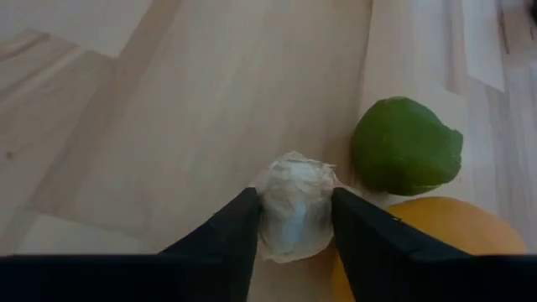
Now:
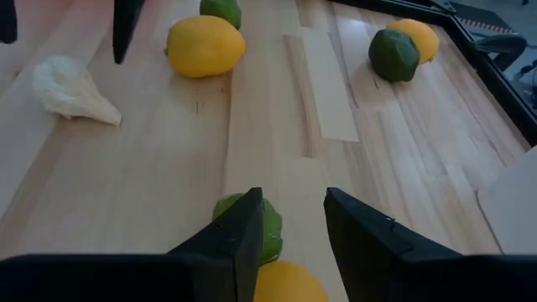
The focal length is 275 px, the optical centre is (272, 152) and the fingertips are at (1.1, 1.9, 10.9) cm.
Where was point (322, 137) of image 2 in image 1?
[467, 75]
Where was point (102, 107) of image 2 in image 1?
out of view
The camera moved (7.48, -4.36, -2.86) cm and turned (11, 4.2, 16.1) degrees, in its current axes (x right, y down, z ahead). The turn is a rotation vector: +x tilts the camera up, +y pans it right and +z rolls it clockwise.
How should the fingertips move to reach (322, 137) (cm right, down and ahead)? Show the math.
Same point in image 1: (467, 75)
Lens distortion: small
Without the rotation = (467, 75) rotated by (-11, -4.2, -16.1) degrees = (411, 88)
Parallax in x = 411 - 322 = 89 px
Pixels from centre = 411 - 272 = 139 px
Depth = (focal length × move right - pixels from centre × move ahead) / parallax = (275 × 7.48 - 139 × (-2.86)) / 89 = (2057 - (-397.54)) / 89 = 2454.54 / 89 = 27.6 cm
Right of the camera = (x - centre x) × depth / focal length = (322 - 272) × 27.6 / 275 = 5.0 cm
Down from the camera = (y - centre y) × depth / focal length = (137 - 152) × 27.6 / 275 = -1.5 cm
From the fingertips = (right, down, depth) - fingertips = (5.0, -1.5, 27.6) - (1.1, 1.9, 10.9) = (3.9, -3.4, 16.7) cm
Is that point where the fingertips would close? no
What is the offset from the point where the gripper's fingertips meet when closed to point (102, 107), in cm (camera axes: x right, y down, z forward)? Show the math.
Same point in image 1: out of view, so can't triangulate
Depth ≈ 22.5 cm
Right of the camera = (x - centre x) × depth / focal length = (102 - 272) × 22.5 / 275 = -13.9 cm
Down from the camera = (y - centre y) × depth / focal length = (107 - 152) × 22.5 / 275 = -3.7 cm
From the fingertips = (right, down, depth) - fingertips = (-13.9, -3.7, 22.5) - (1.1, 1.9, 10.9) = (-15.0, -5.6, 11.6) cm
Is that point where the fingertips would close? no
